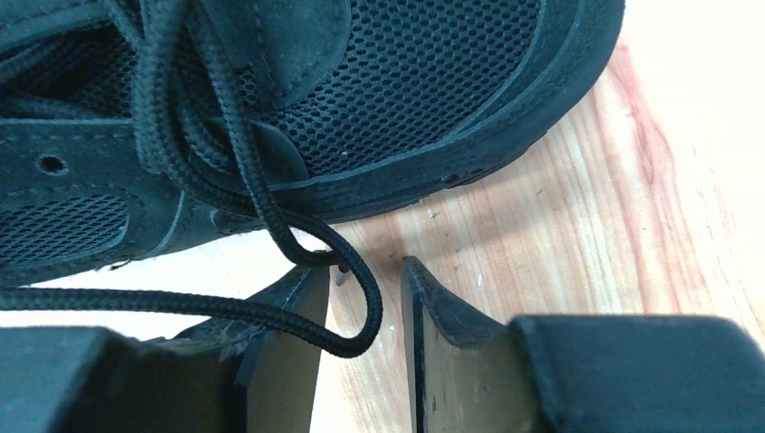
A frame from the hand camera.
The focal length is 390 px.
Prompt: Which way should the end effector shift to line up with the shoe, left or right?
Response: left

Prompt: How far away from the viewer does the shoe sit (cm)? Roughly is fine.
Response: about 7 cm

